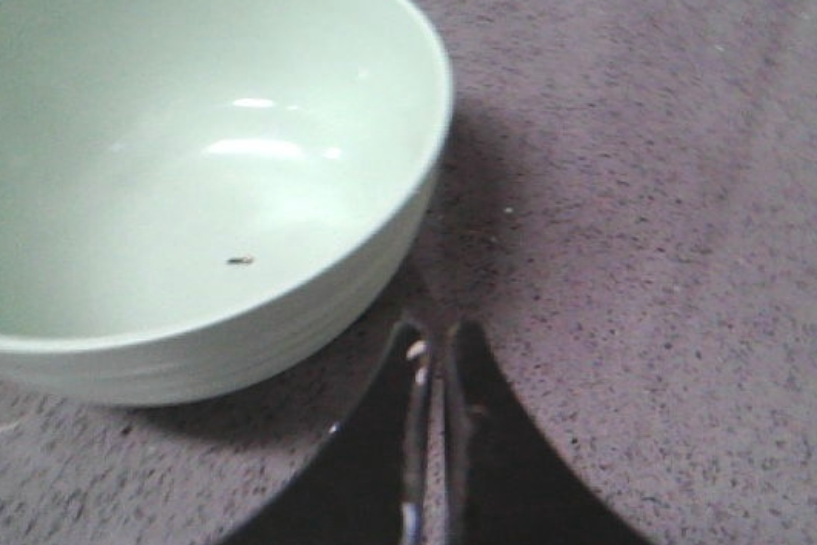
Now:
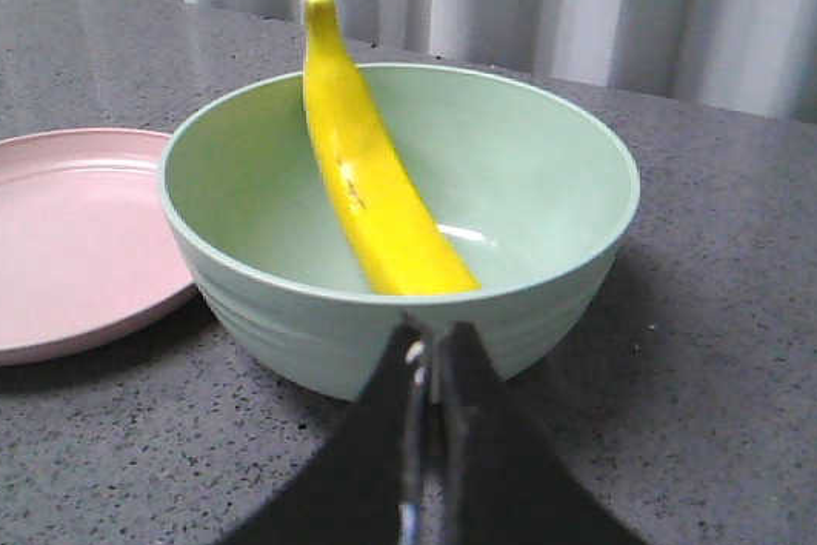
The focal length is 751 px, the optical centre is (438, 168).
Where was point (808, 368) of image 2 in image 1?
[670, 223]
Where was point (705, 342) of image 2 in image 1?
[564, 216]
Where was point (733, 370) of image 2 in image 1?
[595, 243]
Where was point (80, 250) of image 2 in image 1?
out of view
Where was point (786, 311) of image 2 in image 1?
[645, 158]
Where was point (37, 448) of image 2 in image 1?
out of view
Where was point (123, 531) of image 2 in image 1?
out of view
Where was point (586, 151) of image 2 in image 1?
[400, 39]
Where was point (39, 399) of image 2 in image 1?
out of view
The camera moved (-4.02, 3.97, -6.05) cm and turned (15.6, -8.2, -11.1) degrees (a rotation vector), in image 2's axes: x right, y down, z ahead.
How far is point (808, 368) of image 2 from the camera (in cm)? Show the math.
Match in image 1: (670, 223)
Lens distortion: small
With the camera's turn undone = (670, 223) rotated by (-15.6, 8.2, 11.1) degrees = (777, 510)
Shift in y = 510 - 368 = 142 px
Pixels from centre = 510 - 168 = 342 px
Depth = (focal length * move down - pixels from centre * move ahead) / shift = (751 * 3.97 - 342 * (-6.05)) / 142 = (2981.47 - (-2069.1)) / 142 = 5050.57 / 142 = 35.6 cm
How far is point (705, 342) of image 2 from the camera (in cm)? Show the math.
Match in image 1: (564, 216)
Lens distortion: small
With the camera's turn undone = (564, 216) rotated by (-15.6, 8.2, 11.1) degrees = (656, 473)
Shift in y = 473 - 342 = 131 px
Pixels from centre = 473 - 168 = 305 px
Depth = (focal length * move down - pixels from centre * move ahead) / shift = (751 * 3.97 - 305 * (-6.05)) / 131 = (2981.47 - (-1845.25)) / 131 = 4826.72 / 131 = 36.8 cm
